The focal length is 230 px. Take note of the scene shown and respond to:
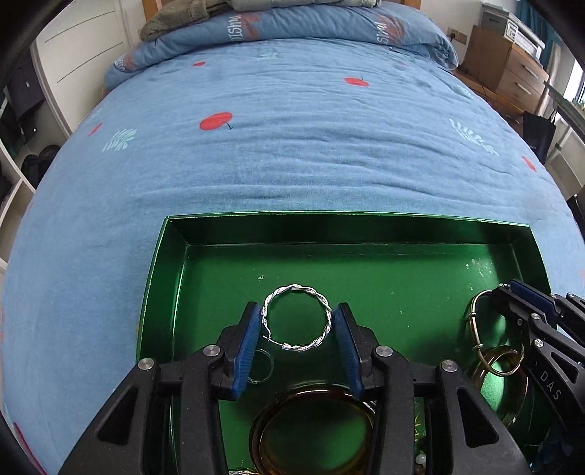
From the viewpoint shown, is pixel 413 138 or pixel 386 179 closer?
pixel 386 179

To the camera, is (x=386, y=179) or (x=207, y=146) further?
(x=207, y=146)

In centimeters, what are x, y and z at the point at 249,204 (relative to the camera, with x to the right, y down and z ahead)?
(-3.7, -3.5, 17.0)

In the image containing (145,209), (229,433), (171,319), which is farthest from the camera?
(145,209)

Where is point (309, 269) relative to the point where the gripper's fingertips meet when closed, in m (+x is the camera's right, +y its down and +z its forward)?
(0.008, -0.022, 0.010)

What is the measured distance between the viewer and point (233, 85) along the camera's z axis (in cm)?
29.8

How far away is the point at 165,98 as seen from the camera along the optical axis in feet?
0.994

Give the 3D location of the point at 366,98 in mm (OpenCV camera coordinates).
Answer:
(103, -226, 271)

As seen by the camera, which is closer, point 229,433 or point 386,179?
point 229,433

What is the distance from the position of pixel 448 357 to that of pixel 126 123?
53.9cm

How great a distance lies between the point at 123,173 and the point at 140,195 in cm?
6.8

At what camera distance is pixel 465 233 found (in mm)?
136

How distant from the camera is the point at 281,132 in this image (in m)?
0.217

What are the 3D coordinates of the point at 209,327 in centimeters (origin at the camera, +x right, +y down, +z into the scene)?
(-5.4, 4.8, 12.5)

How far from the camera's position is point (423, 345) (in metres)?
0.117

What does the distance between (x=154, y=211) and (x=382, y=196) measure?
19.8 centimetres

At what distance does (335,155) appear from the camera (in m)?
0.200

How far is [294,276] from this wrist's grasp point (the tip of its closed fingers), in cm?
2.0

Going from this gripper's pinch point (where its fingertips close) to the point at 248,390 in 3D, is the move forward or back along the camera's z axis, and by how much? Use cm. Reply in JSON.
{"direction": "back", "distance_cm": 2.3}

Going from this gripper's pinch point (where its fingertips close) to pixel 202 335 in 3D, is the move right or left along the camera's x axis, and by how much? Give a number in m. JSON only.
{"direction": "left", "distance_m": 0.058}

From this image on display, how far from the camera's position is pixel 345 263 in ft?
0.467

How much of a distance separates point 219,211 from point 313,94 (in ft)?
0.767

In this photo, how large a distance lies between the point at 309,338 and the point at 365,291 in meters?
0.045

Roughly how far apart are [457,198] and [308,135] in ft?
0.554

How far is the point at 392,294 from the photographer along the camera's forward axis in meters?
0.133

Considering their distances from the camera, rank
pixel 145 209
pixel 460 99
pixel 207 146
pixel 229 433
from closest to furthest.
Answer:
1. pixel 229 433
2. pixel 145 209
3. pixel 207 146
4. pixel 460 99

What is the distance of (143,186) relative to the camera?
18.5 centimetres
